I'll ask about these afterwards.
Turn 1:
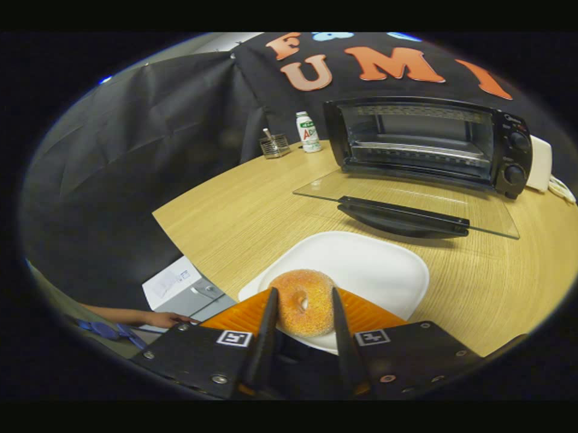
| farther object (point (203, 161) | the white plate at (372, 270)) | Point (203, 161) |
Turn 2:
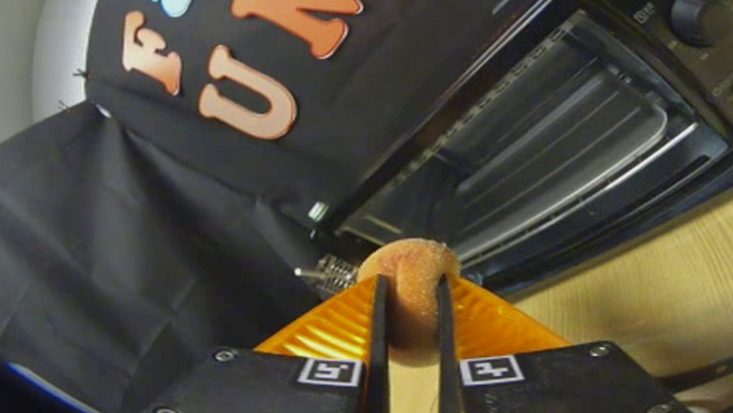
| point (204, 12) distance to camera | 26.6 in |
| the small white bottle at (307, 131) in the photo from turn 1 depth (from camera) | 24.6 in |
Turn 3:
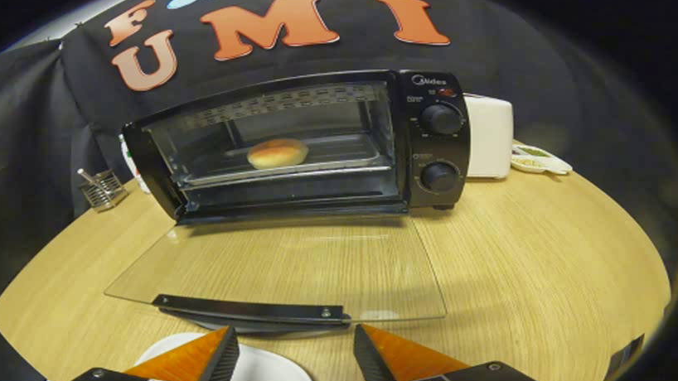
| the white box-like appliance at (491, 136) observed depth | 13.0 in |
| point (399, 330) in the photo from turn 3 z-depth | 6.5 in |
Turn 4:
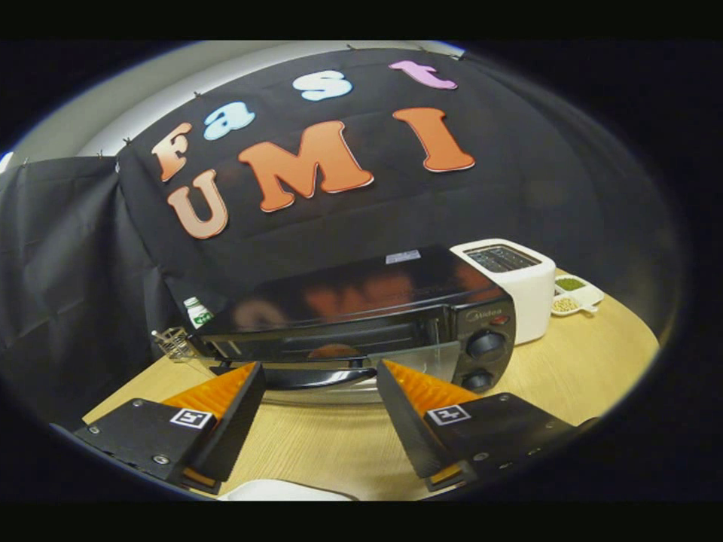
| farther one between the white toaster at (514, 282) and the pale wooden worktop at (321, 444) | The white toaster |
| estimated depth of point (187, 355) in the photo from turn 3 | 3.3 in |
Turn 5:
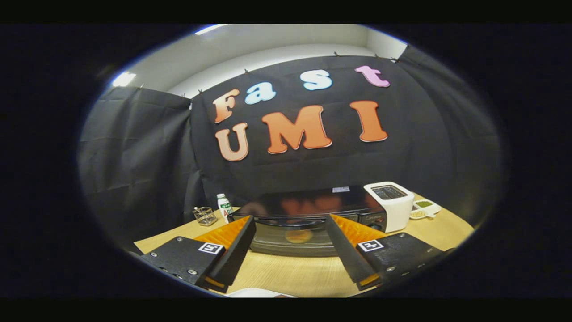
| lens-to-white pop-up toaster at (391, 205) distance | 11.8 in |
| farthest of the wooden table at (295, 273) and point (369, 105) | Point (369, 105) |
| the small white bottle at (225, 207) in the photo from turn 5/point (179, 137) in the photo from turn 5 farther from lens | Point (179, 137) in the photo from turn 5 |
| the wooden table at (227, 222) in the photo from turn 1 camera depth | 14.5 in |
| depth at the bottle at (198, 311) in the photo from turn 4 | 19.7 in |
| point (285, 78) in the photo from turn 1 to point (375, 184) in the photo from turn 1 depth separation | 19.5 in |
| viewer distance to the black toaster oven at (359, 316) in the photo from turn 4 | 8.4 in |
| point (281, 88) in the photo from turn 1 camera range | 35.0 in |
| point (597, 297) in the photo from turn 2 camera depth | 8.2 in |
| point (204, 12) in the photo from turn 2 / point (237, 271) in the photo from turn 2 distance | 35.4 in |
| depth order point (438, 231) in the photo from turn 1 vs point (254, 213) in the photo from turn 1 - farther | Point (254, 213) in the photo from turn 1 |
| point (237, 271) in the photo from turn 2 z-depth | 46.2 in |
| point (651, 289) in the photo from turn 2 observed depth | 6.6 in |
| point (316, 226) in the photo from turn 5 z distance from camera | 9.9 in |
